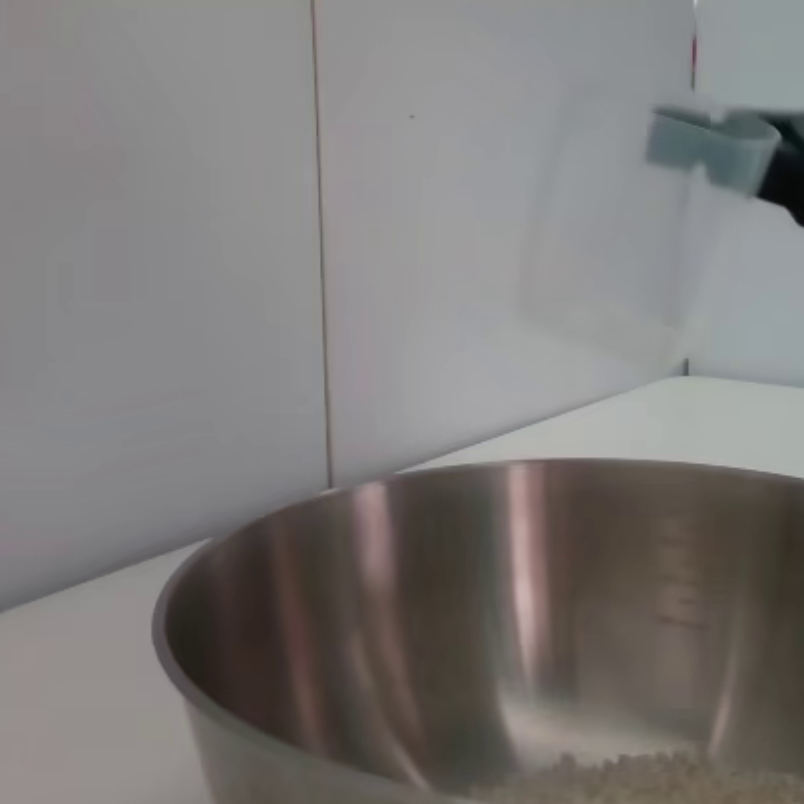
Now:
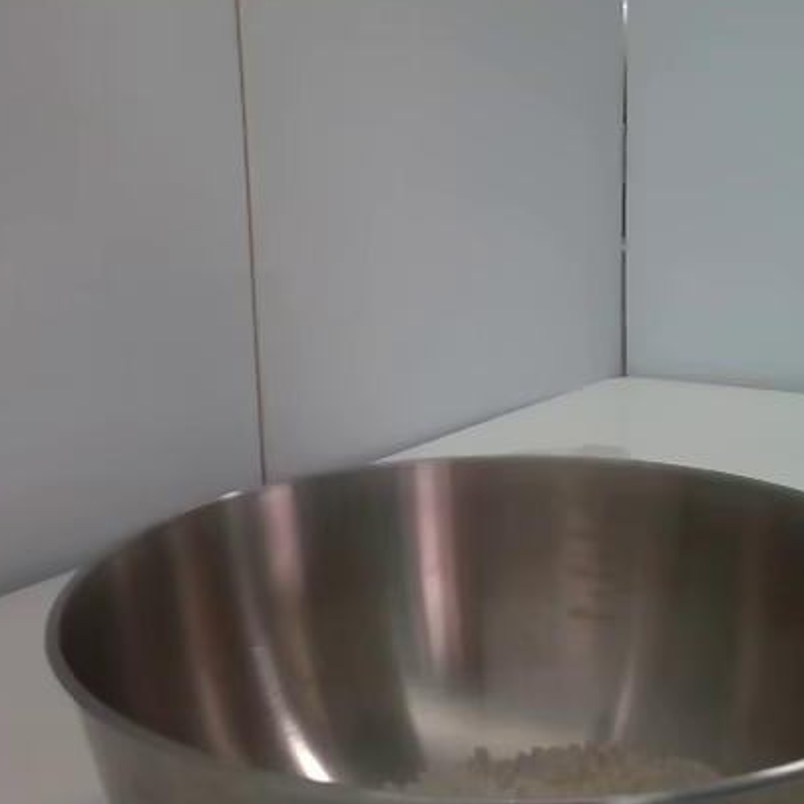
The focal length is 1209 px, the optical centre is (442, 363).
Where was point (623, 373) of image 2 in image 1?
[685, 372]
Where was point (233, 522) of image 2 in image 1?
[328, 521]
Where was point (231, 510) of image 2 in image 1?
[326, 509]
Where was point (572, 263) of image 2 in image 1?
[638, 261]
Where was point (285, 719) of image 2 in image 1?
[377, 717]
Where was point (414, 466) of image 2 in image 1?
[506, 468]
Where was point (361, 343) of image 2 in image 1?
[429, 337]
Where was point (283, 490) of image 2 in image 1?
[376, 489]
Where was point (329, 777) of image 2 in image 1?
[420, 777]
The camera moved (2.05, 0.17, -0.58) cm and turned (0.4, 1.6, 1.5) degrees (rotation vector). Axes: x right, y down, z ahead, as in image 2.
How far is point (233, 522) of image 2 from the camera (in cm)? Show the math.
In image 1: (328, 521)
Lens distortion: small
Corrected for the turn = (328, 521) rotated by (-0.4, -1.6, -1.5) degrees = (298, 533)
Disparity in x = 298 − 233 = 65 px
Pixels from centre = 298 − 442 = -144 px
Depth = (focal length × move right − pixels from centre × move ahead) / disparity = (1209 × 2.05 − (-144) × (-0.58)) / 65 = (2478.45 − 83.52) / 65 = 2394.93 / 65 = 36.8 cm
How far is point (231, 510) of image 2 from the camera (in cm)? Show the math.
In image 1: (326, 509)
Lens distortion: small
Corrected for the turn = (326, 509) rotated by (-0.4, -1.6, -1.5) degrees = (296, 521)
Disparity in x = 296 − 231 = 65 px
Pixels from centre = 296 − 442 = -146 px
Depth = (focal length × move right − pixels from centre × move ahead) / disparity = (1209 × 2.05 − (-146) × (-0.58)) / 65 = (2478.45 − 84.68) / 65 = 2393.77 / 65 = 36.8 cm
